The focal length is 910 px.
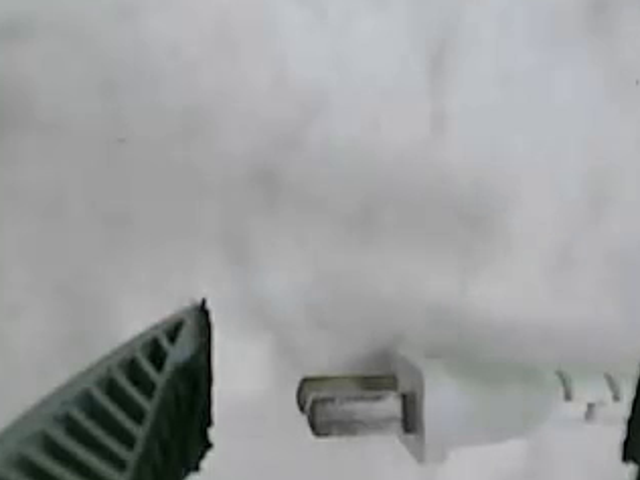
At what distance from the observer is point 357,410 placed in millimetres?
137

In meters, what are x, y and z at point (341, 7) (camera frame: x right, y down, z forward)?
(0.003, -0.036, 0.139)

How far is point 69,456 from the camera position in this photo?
92 mm

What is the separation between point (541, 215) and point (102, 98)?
7.1cm

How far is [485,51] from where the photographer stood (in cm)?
14.1

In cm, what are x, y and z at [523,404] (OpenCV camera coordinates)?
(3.2, 2.5, 14.8)

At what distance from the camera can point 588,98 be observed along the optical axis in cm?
14.3

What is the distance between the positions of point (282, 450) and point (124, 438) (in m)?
0.059

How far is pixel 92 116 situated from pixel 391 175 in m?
0.048

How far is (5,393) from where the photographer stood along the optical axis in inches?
5.85

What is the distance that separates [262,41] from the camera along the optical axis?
14.0cm

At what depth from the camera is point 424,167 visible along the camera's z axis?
14.4cm

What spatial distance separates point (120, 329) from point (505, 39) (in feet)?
0.249

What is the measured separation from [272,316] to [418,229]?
27 mm

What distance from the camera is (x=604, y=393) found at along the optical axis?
0.496ft

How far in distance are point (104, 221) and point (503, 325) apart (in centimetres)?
6.6

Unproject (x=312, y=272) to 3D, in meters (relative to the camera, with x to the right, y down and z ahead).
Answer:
(-0.001, 0.005, 0.147)

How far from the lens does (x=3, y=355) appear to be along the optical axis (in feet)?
0.483
